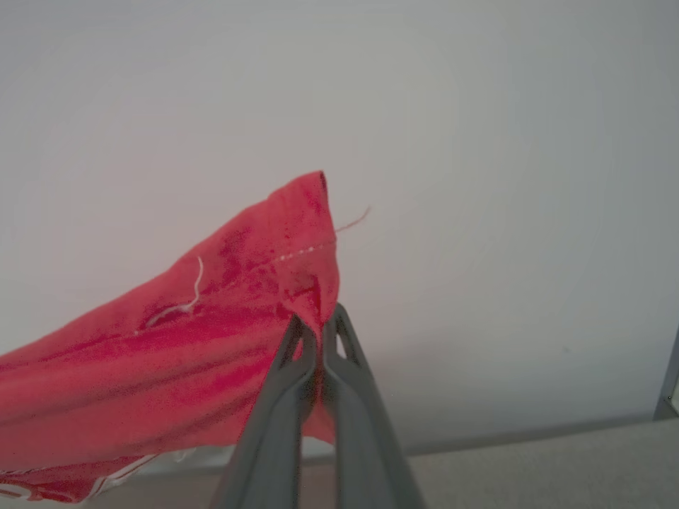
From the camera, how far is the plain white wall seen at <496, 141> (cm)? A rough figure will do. 27 cm
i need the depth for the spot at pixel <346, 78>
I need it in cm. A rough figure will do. 25 cm
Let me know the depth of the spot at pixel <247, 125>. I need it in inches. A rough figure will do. 10 in
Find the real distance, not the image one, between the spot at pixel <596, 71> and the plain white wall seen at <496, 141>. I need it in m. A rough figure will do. 0.08 m
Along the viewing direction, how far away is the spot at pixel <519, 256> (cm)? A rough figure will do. 34 cm
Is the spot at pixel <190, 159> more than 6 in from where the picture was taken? yes
